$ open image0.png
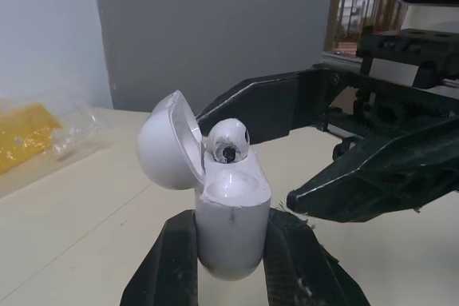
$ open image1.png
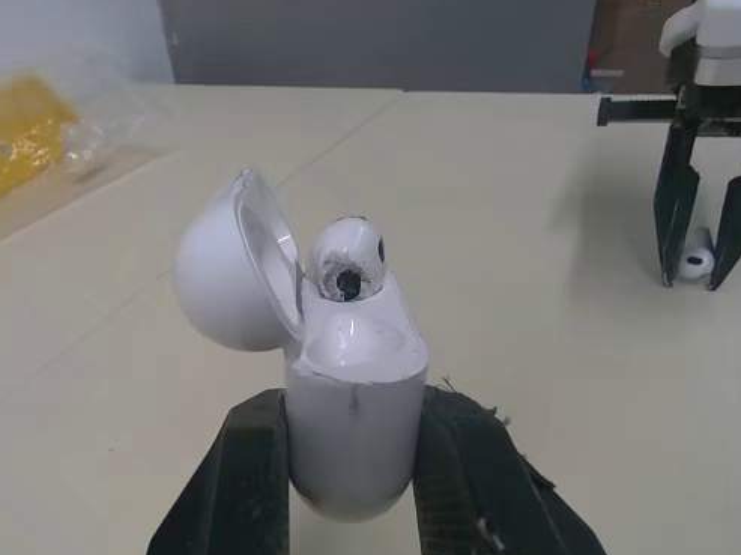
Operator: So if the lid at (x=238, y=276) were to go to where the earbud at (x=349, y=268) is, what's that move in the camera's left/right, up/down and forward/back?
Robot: Right: 15 millimeters; up: 2 millimeters; forward: 6 millimeters
